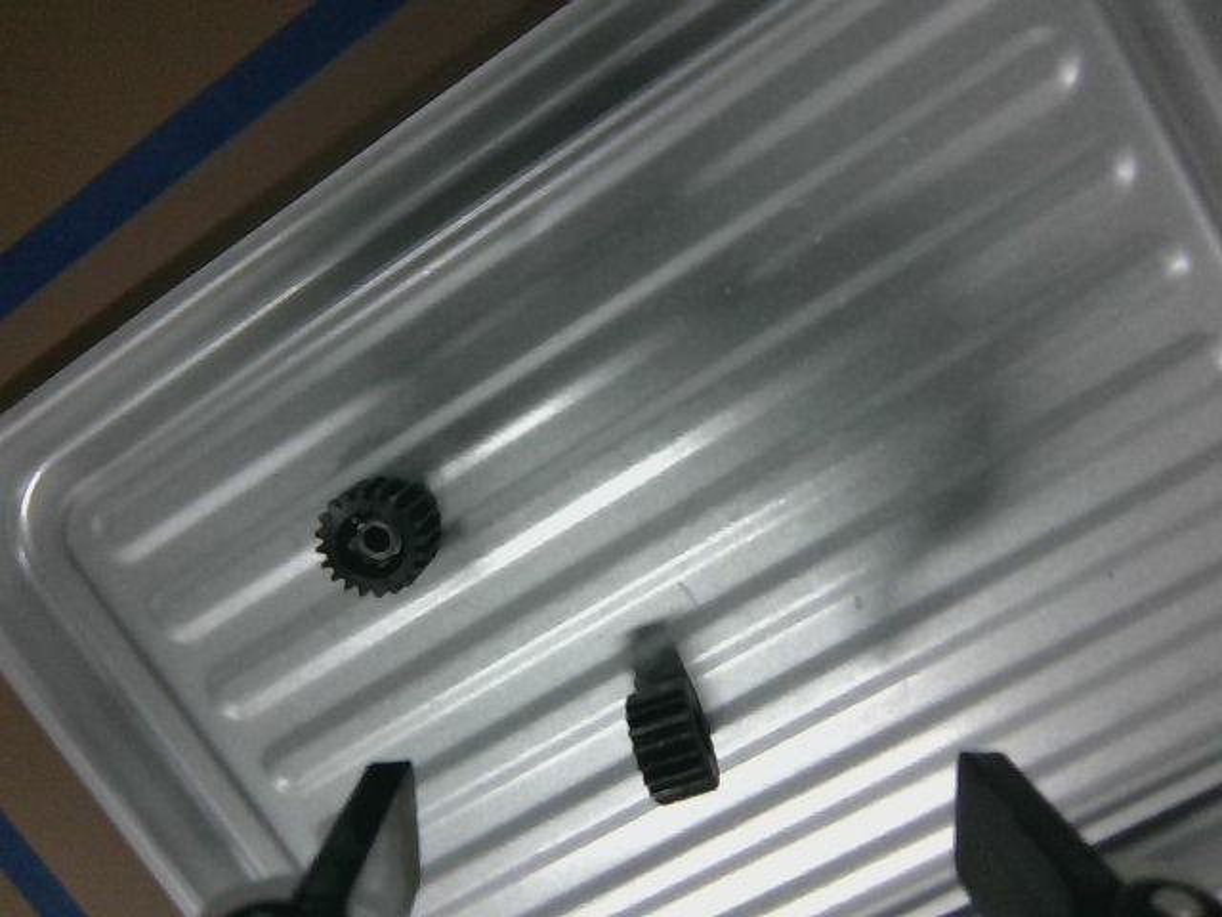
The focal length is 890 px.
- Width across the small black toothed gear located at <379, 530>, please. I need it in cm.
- 2.2 cm
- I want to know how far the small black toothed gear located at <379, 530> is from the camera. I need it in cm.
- 16.5 cm
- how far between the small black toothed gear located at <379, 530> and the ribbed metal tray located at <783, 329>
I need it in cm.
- 8.3 cm
